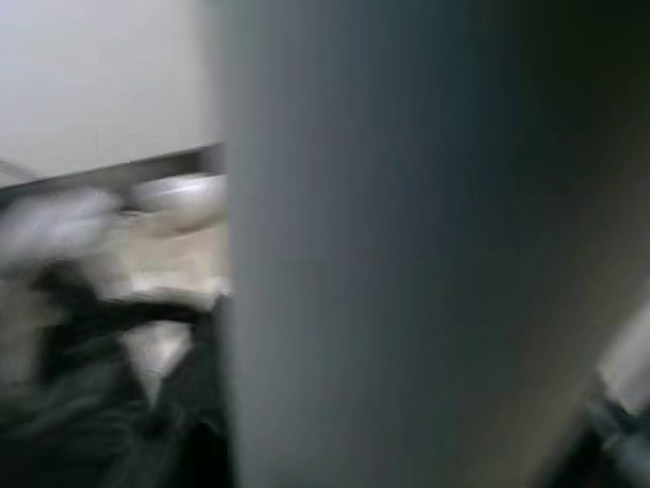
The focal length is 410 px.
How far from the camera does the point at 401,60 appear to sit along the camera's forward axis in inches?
1.54

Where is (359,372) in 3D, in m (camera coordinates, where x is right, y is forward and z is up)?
(0.004, 0.049, -0.016)

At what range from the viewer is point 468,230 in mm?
41

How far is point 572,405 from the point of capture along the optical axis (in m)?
0.053

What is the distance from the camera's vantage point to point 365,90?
0.040 m

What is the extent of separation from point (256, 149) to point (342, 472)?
0.045 m

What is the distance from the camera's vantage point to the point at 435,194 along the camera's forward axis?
0.040m

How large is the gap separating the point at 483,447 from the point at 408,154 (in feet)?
0.137

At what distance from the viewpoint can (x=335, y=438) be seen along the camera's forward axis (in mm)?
55

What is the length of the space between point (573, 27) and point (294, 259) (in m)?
0.034

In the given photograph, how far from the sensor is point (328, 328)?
0.158ft

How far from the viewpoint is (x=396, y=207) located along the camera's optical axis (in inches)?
1.62

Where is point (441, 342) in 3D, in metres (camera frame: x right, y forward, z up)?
(0.013, 0.048, -0.012)

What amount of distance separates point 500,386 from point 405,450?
15 millimetres

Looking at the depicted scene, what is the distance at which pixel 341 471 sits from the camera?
5.8 centimetres

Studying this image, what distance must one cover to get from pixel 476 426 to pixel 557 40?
1.76 inches

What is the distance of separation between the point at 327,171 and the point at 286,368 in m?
0.027

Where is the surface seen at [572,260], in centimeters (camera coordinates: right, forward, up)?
(2.7, 4.5, -0.2)
